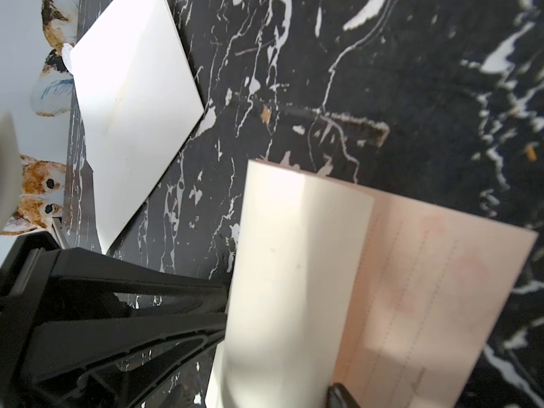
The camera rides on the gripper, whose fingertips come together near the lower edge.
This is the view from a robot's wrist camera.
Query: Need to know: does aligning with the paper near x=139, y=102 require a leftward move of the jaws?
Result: Yep
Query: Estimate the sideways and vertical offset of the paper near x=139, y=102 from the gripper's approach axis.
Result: 0.102 meters to the left, then 0.078 meters up
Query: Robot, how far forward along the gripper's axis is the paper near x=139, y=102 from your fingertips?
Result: 0.193 meters
